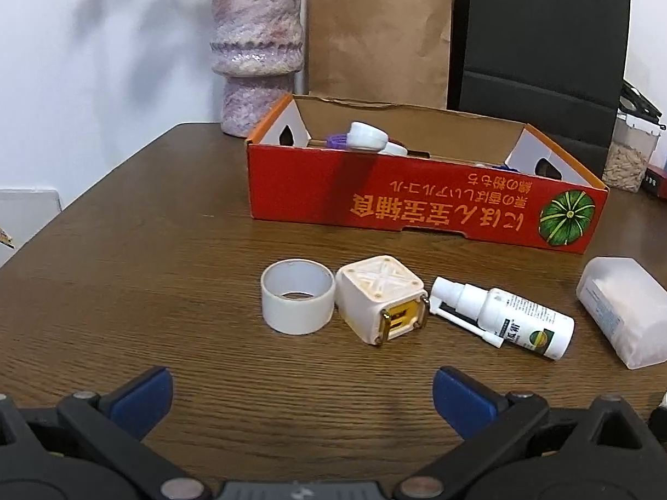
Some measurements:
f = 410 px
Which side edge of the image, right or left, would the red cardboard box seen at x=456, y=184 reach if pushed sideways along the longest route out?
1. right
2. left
2

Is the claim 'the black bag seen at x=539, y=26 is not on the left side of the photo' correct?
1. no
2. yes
2

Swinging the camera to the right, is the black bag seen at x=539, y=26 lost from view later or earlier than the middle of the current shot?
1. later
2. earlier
1

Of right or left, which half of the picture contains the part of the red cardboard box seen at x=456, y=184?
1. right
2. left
1

